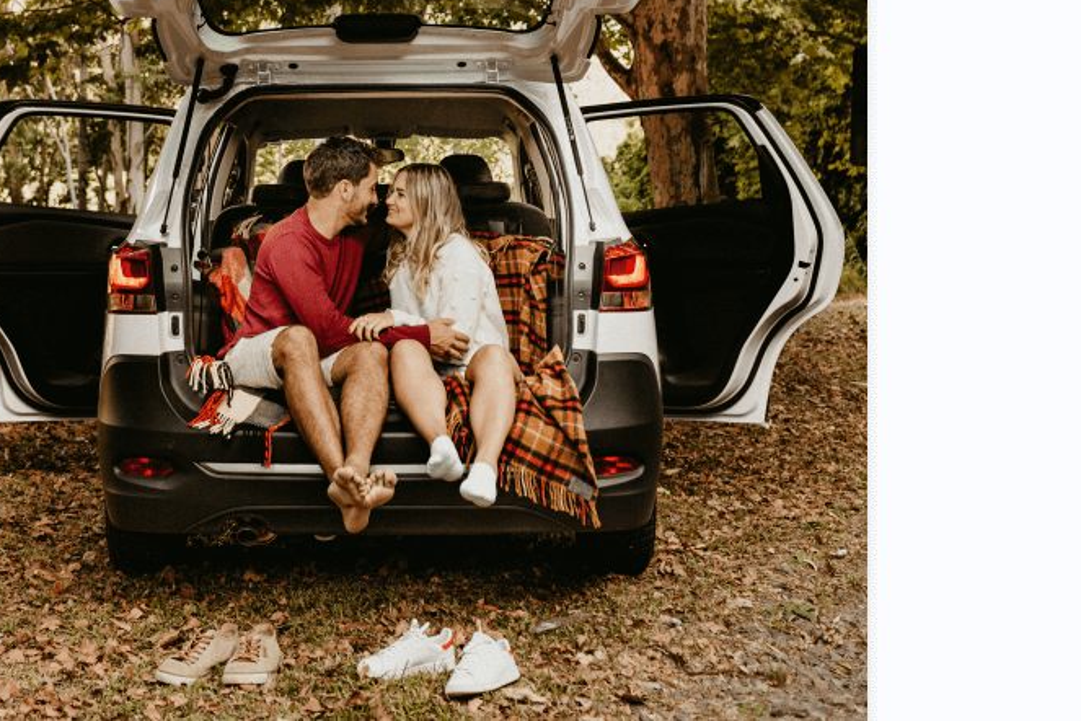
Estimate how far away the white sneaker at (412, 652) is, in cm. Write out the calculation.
Edges: (357, 665), (456, 649)
Real span across the view ≈ 27.6 cm
Span in pixels = √((456 - 357)² + (665 - 649)²) = 100 px
Focal length ≈ 1140 px
Distance = focal length × real span / span in pixels = 1140 × 27.6 / 100 = 314.6 cm
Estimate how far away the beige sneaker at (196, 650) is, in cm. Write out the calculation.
Edges: (158, 681), (237, 627)
Real span across the view ≈ 26.8 cm
Span in pixels = √((237 - 158)² + (681 - 627)²) = 96 px
Distance = focal length × real span / span in pixels = 1140 × 26.8 / 96 = 318.2 cm
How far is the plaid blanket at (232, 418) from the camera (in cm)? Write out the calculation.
Edges: (188, 368), (288, 423)
Real span across the view ≈ 31.0 cm
Span in pixels = √((288 - 188)² + (423 - 368)²) = 114 px
Distance = focal length × real span / span in pixels = 1140 × 31.0 / 114 = 310.0 cm
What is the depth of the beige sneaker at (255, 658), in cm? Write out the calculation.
Edges: (266, 623), (228, 684)
Real span across the view ≈ 20.1 cm
Span in pixels = √((266 - 228)² + (684 - 623)²) = 72 px
Distance = focal length × real span / span in pixels = 1140 × 20.1 / 72 = 318.2 cm
